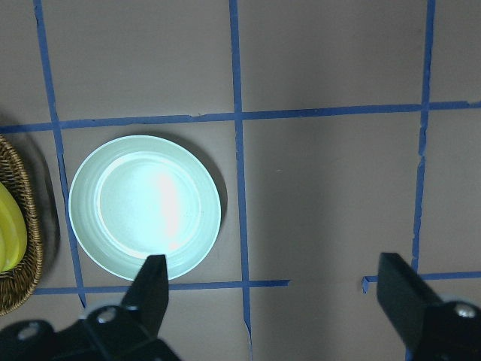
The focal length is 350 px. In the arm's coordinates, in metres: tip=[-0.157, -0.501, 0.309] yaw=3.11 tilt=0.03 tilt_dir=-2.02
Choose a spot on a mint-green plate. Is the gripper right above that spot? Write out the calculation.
Mint-green plate: pixel (144, 197)
Going straight down, the gripper lands at: (258, 165)
Offset right in the image ≈ -0.153 m
Offset up in the image ≈ -0.041 m
Image right, in the arm's axes = (cos(yaw), sin(yaw)) = (cos(3.11), sin(3.11)) = (-1.000, 0.032)
Image up, in the arm's axes = (-sin(yaw), cos(yaw)) = (-0.032, -1.000)
Move = offset right × image right + offset up × image up = -0.153 × (-1.000, 0.032) + (-0.041) × (-0.032, -1.000) = (0.154, 0.036) m
New position = tip + move = (-0.157, -0.501) + (0.154, 0.036) = (-0.003, -0.465) m
Length of the move = √(0.154² + 0.036²) = 0.158 m
Lined up (within 0.02 m)? 0.158 ≥ 0.02, so no
